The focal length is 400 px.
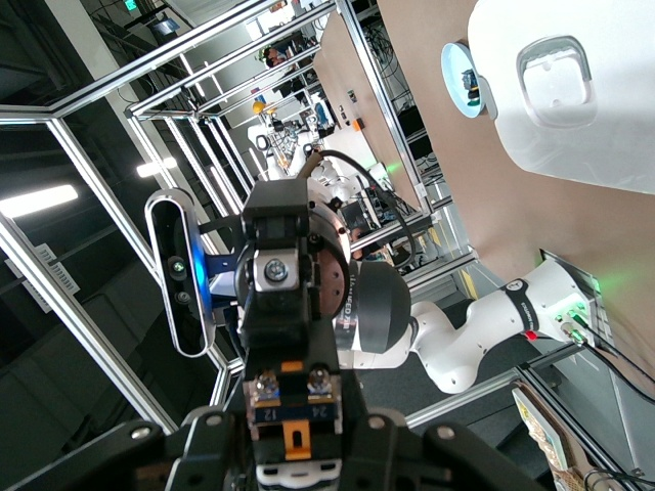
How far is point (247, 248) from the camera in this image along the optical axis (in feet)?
0.623

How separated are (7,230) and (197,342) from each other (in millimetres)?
906

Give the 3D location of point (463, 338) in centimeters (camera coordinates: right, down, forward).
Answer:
(29.5, 20.2, 87.6)

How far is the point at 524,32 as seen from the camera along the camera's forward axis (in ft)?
1.406

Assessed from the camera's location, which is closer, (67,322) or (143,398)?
(67,322)

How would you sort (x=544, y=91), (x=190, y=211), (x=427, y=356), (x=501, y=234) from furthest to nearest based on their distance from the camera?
(x=501, y=234) → (x=427, y=356) → (x=544, y=91) → (x=190, y=211)

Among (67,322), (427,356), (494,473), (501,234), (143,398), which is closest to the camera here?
(494,473)

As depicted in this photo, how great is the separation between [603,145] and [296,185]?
0.370m

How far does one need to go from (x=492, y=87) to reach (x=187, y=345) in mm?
529

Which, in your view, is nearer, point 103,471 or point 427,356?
point 103,471

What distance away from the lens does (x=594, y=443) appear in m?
1.384

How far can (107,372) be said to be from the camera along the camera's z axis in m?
1.013

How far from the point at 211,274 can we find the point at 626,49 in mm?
368

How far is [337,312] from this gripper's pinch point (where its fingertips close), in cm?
8.5

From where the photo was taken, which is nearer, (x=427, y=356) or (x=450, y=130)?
(x=427, y=356)

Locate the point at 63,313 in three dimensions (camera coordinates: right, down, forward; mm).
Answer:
(-640, 160, 944)

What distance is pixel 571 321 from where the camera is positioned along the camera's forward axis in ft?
2.947

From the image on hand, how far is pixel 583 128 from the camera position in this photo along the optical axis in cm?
41.1

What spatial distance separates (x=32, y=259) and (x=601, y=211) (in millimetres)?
1187

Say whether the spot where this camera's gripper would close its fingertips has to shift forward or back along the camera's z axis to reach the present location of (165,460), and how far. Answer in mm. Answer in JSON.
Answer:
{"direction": "back", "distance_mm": 57}

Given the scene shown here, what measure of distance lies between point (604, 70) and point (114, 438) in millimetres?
442

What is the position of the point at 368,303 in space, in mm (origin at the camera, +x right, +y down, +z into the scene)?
(35, 50, 354)

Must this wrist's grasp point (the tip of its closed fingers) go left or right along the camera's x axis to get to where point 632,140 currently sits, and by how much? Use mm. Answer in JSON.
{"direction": "right", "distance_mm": 285}

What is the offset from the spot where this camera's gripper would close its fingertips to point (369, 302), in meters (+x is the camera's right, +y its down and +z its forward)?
(0.046, -0.011, 0.190)

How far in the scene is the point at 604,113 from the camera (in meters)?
0.372

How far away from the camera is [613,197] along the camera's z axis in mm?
650

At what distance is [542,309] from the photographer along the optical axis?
35.36 inches
